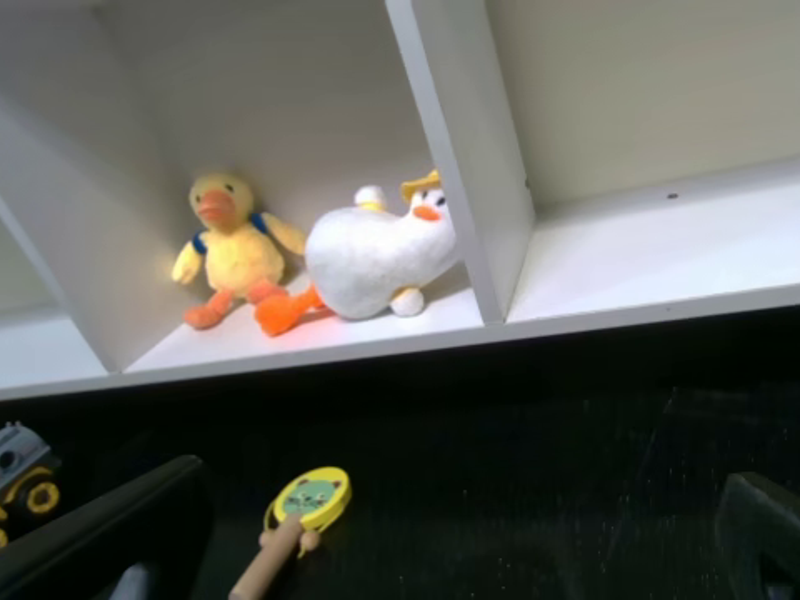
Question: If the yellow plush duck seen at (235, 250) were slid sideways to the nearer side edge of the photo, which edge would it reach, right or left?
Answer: left

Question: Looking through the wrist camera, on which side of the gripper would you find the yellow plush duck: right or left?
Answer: left

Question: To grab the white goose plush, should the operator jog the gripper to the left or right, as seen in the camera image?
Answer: left

